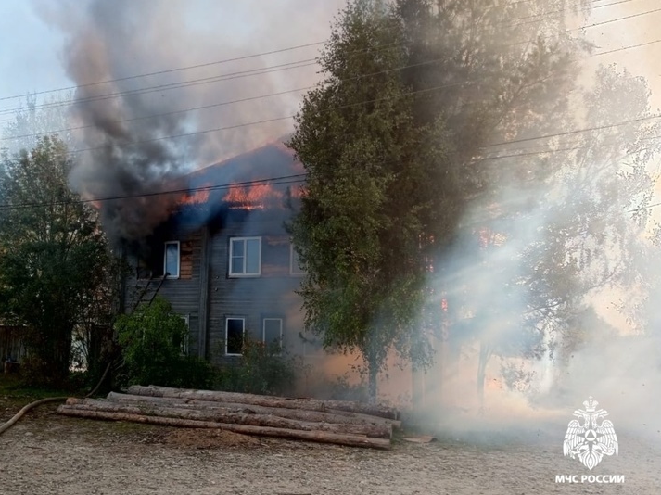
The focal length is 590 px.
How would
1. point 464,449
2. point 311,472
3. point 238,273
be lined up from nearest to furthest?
1. point 311,472
2. point 464,449
3. point 238,273

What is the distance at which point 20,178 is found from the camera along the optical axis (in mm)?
18302

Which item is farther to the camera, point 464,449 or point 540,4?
point 540,4

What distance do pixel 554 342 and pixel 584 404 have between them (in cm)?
209

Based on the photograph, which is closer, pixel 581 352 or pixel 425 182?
pixel 425 182

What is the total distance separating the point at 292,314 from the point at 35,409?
768 centimetres

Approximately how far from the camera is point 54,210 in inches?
704

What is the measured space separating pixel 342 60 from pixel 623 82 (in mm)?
6780

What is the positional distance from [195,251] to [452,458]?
13.0 meters

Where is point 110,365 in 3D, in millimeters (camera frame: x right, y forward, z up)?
(-6039, 16276, -3250)

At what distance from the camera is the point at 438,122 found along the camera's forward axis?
43.5 feet

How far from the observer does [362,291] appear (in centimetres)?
1330

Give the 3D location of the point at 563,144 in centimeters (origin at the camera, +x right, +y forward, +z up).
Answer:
(558, 1418, 248)

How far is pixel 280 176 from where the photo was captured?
18.0 m

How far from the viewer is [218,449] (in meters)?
9.88

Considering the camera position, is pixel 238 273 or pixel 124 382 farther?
pixel 238 273

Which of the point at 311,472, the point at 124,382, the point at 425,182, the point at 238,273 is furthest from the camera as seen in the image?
the point at 238,273

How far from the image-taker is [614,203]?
45.4 ft

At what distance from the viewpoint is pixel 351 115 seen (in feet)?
44.4

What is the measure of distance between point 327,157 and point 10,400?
10.3 meters

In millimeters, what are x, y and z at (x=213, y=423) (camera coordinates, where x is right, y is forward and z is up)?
(-2208, 11177, -3322)

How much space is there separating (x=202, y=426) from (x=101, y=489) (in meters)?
3.70

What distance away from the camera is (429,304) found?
13.2 meters
